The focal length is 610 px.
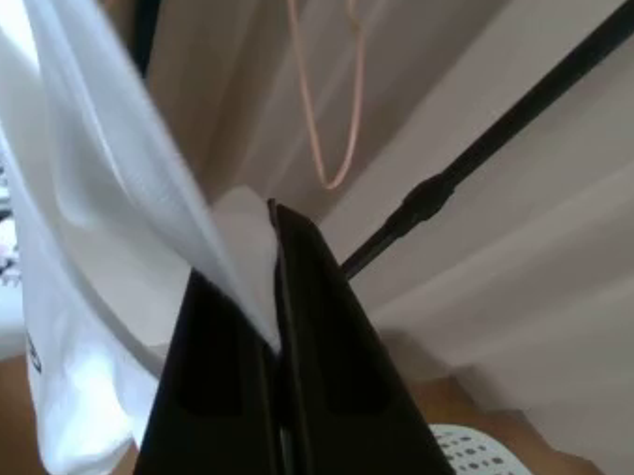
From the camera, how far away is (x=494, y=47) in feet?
2.258

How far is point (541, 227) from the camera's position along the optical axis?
91.7 centimetres

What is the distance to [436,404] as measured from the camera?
1471 millimetres

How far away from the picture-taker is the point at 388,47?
798mm

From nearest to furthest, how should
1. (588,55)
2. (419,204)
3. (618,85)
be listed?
(588,55), (419,204), (618,85)

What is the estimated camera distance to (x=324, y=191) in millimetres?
1023

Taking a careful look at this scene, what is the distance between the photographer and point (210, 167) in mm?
1108

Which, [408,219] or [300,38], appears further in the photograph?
[300,38]

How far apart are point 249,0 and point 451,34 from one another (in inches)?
10.58

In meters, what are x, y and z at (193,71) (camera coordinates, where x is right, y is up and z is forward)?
(-0.185, 0.249, 0.905)

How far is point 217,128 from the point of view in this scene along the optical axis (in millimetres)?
1035

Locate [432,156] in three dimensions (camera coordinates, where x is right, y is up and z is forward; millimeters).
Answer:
(162, 116, 916)

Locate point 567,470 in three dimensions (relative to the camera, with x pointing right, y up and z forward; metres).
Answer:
(0.579, -0.547, 1.524)

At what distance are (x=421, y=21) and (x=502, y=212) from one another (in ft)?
1.040

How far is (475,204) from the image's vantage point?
0.959 meters

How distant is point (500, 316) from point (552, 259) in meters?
0.179

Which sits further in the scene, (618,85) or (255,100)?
(255,100)

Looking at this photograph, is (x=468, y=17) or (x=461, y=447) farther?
(x=461, y=447)

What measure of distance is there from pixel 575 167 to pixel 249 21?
0.457 metres

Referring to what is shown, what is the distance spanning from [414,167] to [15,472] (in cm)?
91.6

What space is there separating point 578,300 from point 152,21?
76.2cm

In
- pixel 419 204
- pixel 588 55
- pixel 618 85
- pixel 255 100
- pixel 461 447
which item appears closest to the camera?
pixel 588 55

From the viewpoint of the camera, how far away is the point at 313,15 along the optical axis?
737 mm
